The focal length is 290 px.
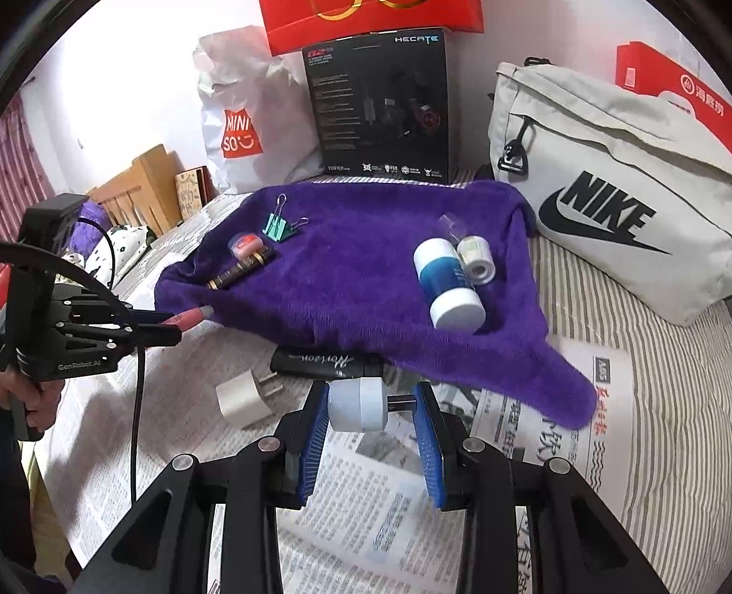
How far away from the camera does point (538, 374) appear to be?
0.462 feet

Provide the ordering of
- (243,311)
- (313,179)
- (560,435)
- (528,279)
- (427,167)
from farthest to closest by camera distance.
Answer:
(313,179) > (427,167) > (243,311) > (528,279) > (560,435)

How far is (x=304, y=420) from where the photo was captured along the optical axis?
85mm

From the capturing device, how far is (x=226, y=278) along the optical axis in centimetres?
27.2

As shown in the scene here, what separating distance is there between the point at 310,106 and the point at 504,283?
40.3 centimetres

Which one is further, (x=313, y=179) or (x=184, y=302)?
(x=313, y=179)

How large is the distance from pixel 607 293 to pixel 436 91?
309 mm

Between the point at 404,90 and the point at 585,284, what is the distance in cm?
32.1

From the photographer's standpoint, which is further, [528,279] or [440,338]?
[528,279]

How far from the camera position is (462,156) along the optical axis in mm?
426

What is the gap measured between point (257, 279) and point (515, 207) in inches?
10.52

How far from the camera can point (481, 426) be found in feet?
0.498

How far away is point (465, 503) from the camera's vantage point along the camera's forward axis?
5.8 cm

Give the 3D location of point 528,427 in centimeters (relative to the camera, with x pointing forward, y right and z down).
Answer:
(14.4, 9.9, 7.8)

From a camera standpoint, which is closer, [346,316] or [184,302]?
[346,316]

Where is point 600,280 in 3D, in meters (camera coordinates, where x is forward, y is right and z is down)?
(0.223, 0.235, -0.021)

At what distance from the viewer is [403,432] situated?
158mm

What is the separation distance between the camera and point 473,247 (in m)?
0.223

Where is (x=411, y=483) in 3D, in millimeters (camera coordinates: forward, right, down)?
(134, 25, 101)

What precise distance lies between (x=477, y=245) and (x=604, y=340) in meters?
0.135

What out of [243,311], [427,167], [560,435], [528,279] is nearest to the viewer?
[560,435]

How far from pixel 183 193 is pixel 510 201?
0.920 m

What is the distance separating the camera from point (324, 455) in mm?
153
